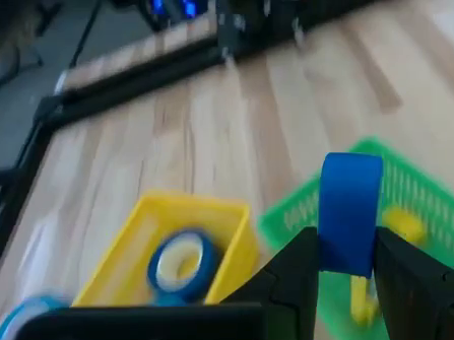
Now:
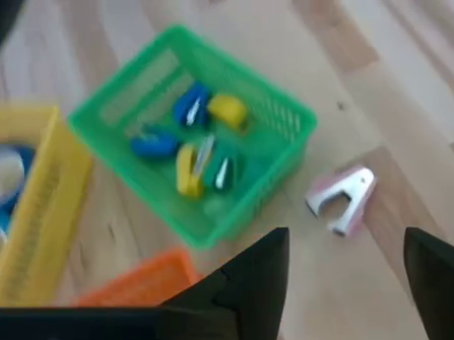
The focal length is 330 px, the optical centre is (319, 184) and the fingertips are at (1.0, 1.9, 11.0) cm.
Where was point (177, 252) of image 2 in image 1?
out of view
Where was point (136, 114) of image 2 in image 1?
[312, 221]
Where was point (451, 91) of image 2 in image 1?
out of view
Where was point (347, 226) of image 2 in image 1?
out of view
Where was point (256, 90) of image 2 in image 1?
[442, 205]
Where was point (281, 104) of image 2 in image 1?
out of view
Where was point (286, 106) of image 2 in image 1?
out of view
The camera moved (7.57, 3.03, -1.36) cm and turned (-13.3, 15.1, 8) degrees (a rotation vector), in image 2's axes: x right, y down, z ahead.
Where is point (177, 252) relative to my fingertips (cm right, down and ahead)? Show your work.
Same point in image 1: out of view, so can't triangulate
Depth ~ 19.2 cm
Right of the camera = (x - centre x) * depth / focal length = (177 - 319) * 19.2 / 330 = -8.3 cm
Down from the camera = (y - centre y) * depth / focal length = (252 - 184) * 19.2 / 330 = 4.0 cm
Offset = (right, down, depth) - fingertips = (-8.3, 4.0, 19.2) - (1.0, 1.9, 11.0) = (-9.3, 2.1, 8.2) cm
Would the fingertips close on that exact spot? no
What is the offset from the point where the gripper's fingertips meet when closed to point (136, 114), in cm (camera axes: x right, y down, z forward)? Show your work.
Same point in image 1: (312, 221)
Lens distortion: small
Corrected for the turn = (312, 221) rotated by (13.3, -15.1, -8) degrees = (222, 151)
Disparity in x = 222 - 136 = 86 px
Pixels from centre = 222 - 319 = -97 px
Depth = (focal length * move right - pixels from centre * move ahead) / disparity = (330 * 7.57 - (-97) * (-1.36)) / 86 = (2498.1 - 131.92) / 86 = 2366.18 / 86 = 27.5 cm
Right of the camera = (x - centre x) * depth / focal length = (136 - 319) * 27.5 / 330 = -15.2 cm
Down from the camera = (y - centre y) * depth / focal length = (114 - 184) * 27.5 / 330 = -5.8 cm
Offset = (right, down, depth) - fingertips = (-15.2, -5.8, 27.5) - (1.0, 1.9, 11.0) = (-16.2, -7.7, 16.5) cm
Would the fingertips close on that exact spot? no
